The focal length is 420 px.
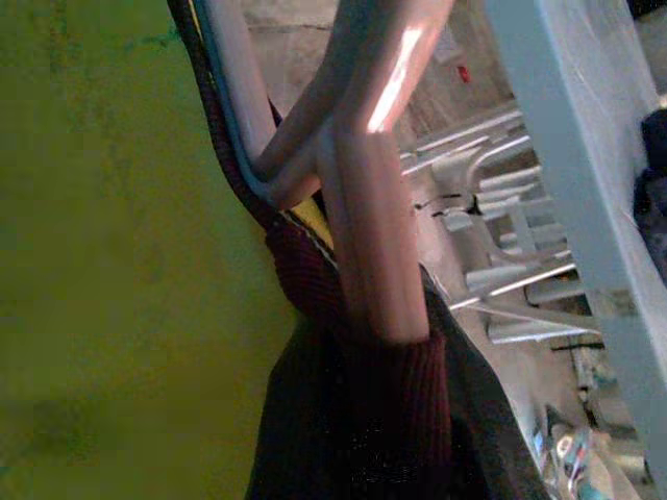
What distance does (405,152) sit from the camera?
94.0cm

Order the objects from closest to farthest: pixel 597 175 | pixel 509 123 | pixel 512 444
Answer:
pixel 512 444 → pixel 597 175 → pixel 509 123

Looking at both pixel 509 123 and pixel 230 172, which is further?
pixel 509 123

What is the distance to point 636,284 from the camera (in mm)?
417

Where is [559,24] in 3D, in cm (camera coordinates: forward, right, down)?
(40.2, 21.8, -21.3)

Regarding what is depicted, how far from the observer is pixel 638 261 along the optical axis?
0.442m

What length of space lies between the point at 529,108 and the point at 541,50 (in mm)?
51

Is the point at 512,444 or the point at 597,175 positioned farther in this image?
the point at 597,175

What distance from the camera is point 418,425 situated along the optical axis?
0.191 feet

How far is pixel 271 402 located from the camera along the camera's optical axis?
64mm

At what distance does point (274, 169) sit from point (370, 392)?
0.037 meters

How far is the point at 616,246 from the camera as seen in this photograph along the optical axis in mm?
408

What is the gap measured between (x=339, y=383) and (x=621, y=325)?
47.7 centimetres

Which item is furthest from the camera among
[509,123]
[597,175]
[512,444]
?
[509,123]

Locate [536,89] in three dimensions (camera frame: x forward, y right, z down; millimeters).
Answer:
(392, 191, -146)

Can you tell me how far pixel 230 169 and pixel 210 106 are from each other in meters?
0.015

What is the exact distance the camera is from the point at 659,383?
0.434 meters

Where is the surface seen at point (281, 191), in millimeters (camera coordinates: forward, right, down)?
(67, -8, -9)

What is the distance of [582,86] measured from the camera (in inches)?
16.67

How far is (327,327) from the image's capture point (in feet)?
0.218

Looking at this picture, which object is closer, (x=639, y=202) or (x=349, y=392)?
(x=349, y=392)

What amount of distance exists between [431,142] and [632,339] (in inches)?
20.74
